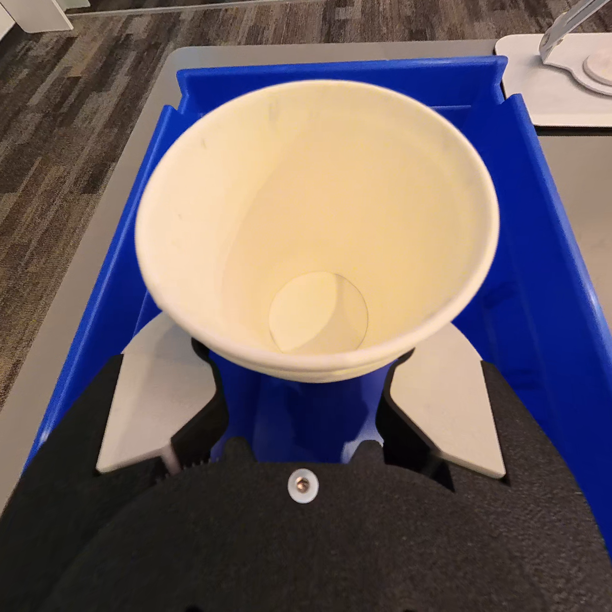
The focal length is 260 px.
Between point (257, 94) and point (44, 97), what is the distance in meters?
2.60

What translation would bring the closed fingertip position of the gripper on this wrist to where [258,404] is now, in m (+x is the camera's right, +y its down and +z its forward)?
(-0.035, 0.081, 0.047)

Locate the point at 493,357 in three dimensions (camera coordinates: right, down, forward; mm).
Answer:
(110, 30, 150)

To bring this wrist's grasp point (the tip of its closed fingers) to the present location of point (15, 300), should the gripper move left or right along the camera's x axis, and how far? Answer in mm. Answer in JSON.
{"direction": "left", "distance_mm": 1237}

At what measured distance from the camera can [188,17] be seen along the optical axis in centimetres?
188.5

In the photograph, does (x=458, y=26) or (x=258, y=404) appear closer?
(x=258, y=404)

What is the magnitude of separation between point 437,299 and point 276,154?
0.266 feet

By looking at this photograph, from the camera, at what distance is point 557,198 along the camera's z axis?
0.12 metres

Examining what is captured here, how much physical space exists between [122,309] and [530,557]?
165 millimetres

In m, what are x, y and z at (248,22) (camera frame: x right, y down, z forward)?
(-0.401, -1.976, 1.790)

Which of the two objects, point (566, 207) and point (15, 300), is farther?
point (15, 300)

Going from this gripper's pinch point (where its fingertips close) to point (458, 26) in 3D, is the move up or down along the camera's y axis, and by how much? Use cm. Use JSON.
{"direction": "up", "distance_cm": 170.3}

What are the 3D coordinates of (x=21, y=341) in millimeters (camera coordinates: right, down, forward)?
(-1135, 142, 1025)

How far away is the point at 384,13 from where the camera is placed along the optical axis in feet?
5.55

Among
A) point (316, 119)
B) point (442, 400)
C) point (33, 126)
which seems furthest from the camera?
point (33, 126)

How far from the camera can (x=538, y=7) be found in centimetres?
157.6

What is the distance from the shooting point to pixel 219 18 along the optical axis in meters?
1.84

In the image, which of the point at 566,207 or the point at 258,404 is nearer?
the point at 258,404

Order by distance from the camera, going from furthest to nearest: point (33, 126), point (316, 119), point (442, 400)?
point (33, 126) > point (316, 119) > point (442, 400)

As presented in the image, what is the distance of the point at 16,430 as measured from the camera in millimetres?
197

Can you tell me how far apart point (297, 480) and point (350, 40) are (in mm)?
2320

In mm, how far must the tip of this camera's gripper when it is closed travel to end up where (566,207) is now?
270

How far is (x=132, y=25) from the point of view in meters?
1.90

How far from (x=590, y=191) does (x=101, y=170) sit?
184.1 cm

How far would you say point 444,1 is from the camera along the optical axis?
66.42 inches

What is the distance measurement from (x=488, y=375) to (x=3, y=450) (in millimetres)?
316

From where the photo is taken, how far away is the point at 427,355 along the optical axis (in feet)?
0.28
